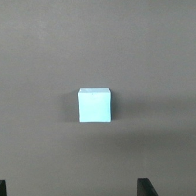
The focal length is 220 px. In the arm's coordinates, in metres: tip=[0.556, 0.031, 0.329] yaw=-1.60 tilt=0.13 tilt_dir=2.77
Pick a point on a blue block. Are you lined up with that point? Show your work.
Blue block: pixel (95, 104)
Where the gripper would land: (87, 111)
Offset right in the picture ≈ 0.015 m
Offset up in the picture ≈ 0.012 m
Picture right, in the arm's axes = (cos(yaw), sin(yaw)) = (cos(-1.60), sin(-1.60)) = (-0.029, -1.000)
Picture up, in the arm's axes = (-sin(yaw), cos(yaw)) = (1.000, -0.029)
Move = offset right · picture right + offset up · picture up = 0.015 · (-0.029, -1.000) + 0.012 · (1.000, -0.029) = (0.012, -0.015) m
Goal = tip + move = (0.556, 0.031) + (0.012, -0.015) = (0.568, 0.016) m
Length of the move = √(0.012² + (-0.015)²) = 0.019 m
Lined up (within 0.02 m)? 0.019 < 0.02, so yes
